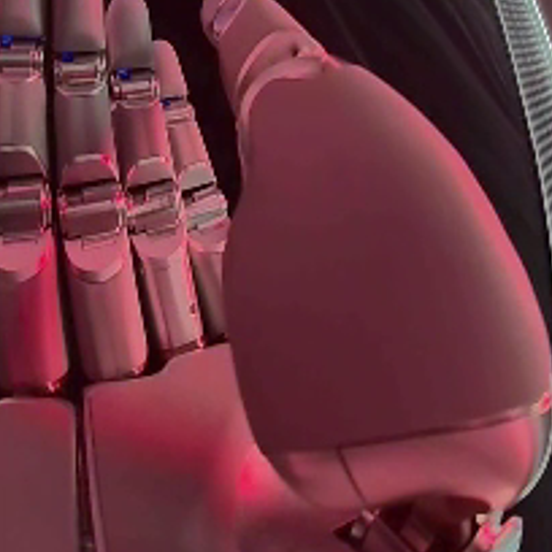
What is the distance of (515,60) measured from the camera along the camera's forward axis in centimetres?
170.0

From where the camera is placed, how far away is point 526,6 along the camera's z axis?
158.7cm

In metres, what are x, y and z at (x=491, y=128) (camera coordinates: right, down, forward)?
(0.919, -0.441, 1.325)

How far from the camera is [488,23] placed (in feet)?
5.370

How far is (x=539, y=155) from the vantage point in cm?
156.2

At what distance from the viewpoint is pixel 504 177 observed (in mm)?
1322

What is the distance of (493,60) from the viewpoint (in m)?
1.539

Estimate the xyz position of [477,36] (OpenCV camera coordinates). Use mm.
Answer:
(1030, -882, 1463)

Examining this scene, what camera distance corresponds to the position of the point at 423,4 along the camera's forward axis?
1179mm

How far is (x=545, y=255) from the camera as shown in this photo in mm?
1459

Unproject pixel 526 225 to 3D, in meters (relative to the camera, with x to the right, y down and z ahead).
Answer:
(1.078, -0.101, 1.370)

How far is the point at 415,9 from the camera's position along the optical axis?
1.129 m
